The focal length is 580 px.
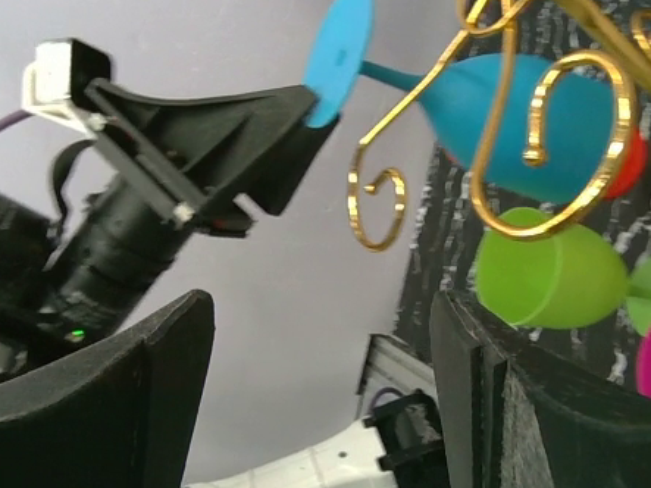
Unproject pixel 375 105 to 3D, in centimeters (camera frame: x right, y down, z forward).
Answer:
(7.1, -19.7, 81.7)

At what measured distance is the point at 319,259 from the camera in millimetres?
822

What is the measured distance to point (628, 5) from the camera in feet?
1.80

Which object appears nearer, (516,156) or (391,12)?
(516,156)

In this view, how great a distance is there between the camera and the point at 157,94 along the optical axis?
0.71 meters

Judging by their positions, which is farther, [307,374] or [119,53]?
[307,374]

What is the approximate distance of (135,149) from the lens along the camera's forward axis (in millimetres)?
316

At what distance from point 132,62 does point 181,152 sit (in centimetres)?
44.8

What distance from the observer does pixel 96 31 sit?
67.9 cm

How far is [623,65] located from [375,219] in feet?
2.03

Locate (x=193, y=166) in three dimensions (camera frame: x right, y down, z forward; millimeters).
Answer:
(-68, -40, 299)

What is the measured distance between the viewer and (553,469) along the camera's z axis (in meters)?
0.07

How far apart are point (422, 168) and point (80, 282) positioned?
592 mm

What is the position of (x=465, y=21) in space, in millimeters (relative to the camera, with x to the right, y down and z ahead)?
(56, -89, 228)

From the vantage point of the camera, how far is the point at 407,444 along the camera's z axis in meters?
0.52

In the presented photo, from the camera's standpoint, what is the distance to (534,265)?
43.5cm

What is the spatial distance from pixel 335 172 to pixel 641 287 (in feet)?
1.45

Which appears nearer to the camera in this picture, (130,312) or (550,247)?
(130,312)

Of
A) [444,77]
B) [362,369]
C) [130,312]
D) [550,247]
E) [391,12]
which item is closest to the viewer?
[444,77]

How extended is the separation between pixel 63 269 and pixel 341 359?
57.5 cm

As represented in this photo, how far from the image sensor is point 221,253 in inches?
30.28

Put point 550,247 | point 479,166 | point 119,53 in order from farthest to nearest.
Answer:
point 119,53 > point 550,247 > point 479,166

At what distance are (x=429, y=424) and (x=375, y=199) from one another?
383 millimetres
